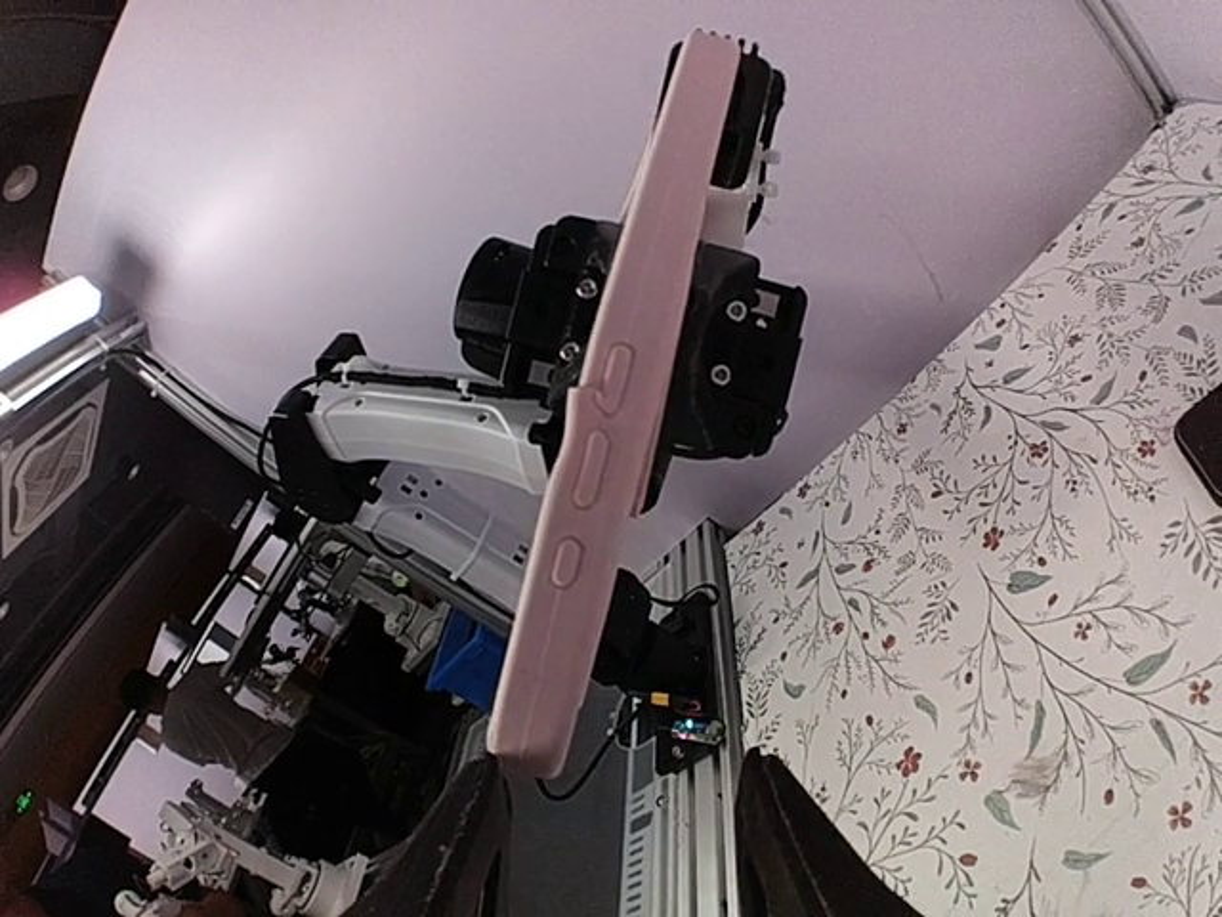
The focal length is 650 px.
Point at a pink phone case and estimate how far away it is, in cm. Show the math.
Pixel: (613, 421)
Opposite edges: (570, 392), (660, 414)
Apparent size = sqrt((660 - 570)**2 + (414 - 392)**2) = 93 px
Physical size ~ 1.4 cm
Distance = focal length * physical size / apparent size = 650 * 1.4 / 93 = 9.8 cm
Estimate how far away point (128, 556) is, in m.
3.682
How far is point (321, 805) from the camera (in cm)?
268.2
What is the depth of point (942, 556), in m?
0.430
